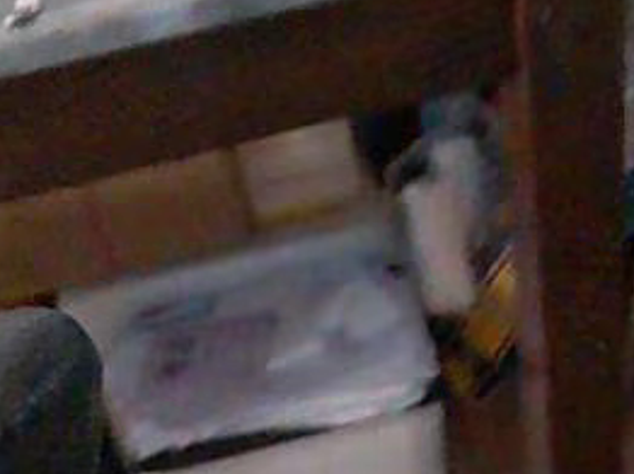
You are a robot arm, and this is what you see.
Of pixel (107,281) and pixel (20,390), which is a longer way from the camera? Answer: pixel (107,281)
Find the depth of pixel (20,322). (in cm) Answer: 9.5
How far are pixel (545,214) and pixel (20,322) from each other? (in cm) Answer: 52.9
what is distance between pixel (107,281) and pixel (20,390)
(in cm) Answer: 100.4
